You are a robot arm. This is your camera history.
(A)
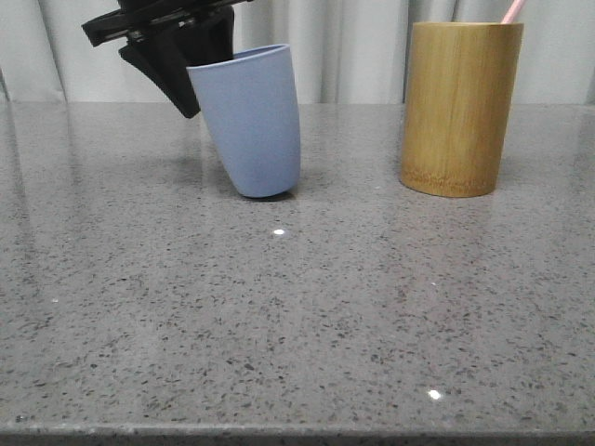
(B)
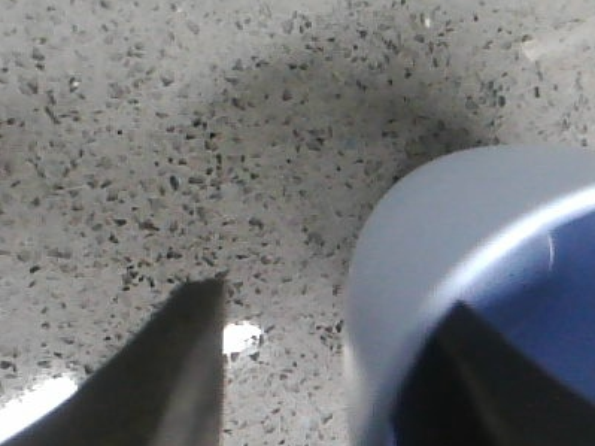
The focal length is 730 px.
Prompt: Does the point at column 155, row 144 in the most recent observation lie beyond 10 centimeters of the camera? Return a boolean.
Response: True

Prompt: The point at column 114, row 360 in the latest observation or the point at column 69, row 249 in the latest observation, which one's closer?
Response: The point at column 114, row 360 in the latest observation

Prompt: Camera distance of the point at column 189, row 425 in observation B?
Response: 9.5 centimeters

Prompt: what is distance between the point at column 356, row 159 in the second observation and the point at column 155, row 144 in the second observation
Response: 5.1 centimeters

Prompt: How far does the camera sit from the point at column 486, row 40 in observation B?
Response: 19.0 centimeters

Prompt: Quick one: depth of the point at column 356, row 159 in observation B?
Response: 18.7 centimeters

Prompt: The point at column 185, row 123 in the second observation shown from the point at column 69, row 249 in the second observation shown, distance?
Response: 4.0 centimeters

